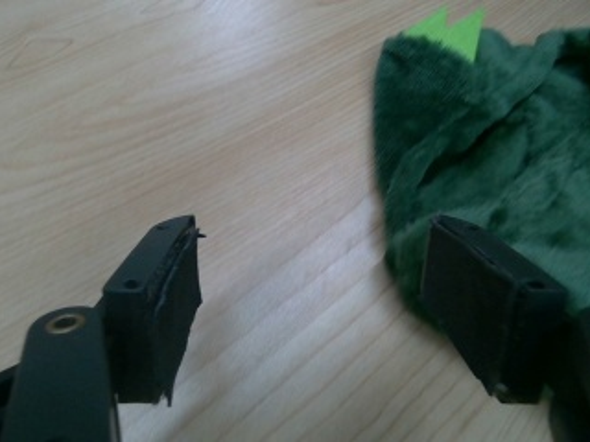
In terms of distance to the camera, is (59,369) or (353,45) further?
(353,45)

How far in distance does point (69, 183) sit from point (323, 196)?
100 mm

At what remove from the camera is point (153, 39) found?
0.190 metres

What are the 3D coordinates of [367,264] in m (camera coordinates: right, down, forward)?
(0.026, 0.016, 0.148)

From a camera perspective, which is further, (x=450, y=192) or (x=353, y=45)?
(x=353, y=45)

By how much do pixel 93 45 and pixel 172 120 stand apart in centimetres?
6.3

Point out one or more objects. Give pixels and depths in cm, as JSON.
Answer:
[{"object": "hood", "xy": [542, 157], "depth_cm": 16.2}]

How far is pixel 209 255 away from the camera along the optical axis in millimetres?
143

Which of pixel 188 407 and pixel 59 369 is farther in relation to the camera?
pixel 188 407

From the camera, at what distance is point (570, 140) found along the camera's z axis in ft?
0.545

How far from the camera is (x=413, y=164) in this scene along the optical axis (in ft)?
0.516

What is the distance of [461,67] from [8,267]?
7.32 inches

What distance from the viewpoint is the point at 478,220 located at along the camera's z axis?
5.65 inches

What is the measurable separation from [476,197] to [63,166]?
0.528 ft

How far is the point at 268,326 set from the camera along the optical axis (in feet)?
0.439

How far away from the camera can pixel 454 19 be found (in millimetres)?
216

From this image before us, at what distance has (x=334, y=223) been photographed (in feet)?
0.505

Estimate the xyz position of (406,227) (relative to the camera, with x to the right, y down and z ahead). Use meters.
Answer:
(0.040, 0.002, 0.148)
